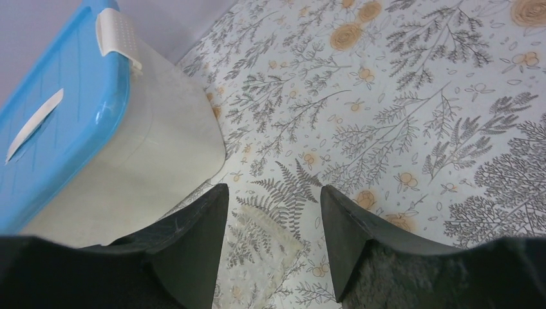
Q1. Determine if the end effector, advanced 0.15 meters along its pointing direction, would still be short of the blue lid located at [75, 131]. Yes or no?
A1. no

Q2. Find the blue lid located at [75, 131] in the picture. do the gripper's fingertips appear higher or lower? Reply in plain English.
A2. In the picture, the gripper's fingertips appear lower than the blue lid located at [75, 131].

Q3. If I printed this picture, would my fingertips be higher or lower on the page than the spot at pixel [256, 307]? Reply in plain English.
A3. In the picture, the fingertips appear higher than the spot at pixel [256, 307].

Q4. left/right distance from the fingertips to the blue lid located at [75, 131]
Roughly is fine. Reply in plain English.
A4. The side offset from the fingertips to the blue lid located at [75, 131] works out to 7 inches left.

